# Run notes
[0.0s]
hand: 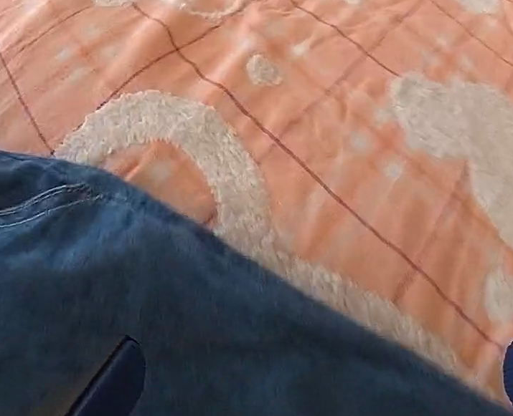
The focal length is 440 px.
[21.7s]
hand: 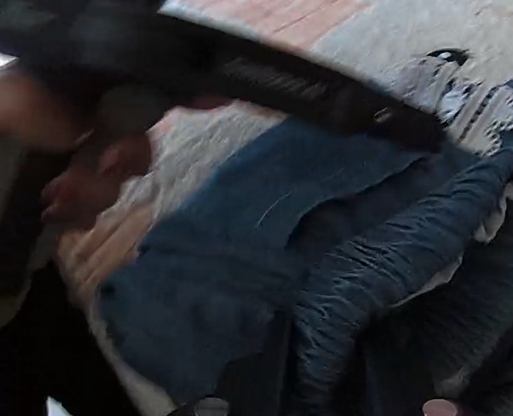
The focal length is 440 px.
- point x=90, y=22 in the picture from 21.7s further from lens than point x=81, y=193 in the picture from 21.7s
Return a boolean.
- false
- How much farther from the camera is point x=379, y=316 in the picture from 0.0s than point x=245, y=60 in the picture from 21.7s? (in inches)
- 1.6 inches
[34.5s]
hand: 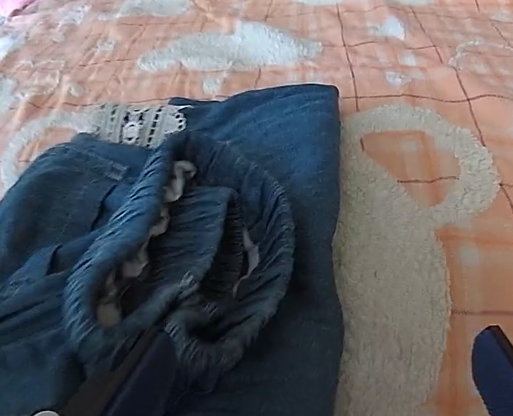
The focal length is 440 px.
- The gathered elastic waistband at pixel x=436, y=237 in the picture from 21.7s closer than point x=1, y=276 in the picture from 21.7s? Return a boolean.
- true
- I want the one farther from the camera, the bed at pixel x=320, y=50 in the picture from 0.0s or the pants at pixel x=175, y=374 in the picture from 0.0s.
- the bed
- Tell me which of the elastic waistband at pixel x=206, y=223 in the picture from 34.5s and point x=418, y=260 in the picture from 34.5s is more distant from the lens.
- point x=418, y=260 in the picture from 34.5s
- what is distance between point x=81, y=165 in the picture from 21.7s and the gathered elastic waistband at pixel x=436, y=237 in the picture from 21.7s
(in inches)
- 4.7 inches
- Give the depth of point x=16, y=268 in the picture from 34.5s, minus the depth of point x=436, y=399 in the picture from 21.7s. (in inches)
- 4.1 inches
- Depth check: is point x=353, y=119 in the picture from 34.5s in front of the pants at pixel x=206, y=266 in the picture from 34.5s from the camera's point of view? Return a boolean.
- false
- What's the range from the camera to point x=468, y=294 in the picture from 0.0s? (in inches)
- 6.1 inches
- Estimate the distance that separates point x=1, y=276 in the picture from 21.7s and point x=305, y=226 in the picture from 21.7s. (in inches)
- 4.8 inches
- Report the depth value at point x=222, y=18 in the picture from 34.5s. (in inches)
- 17.2 inches
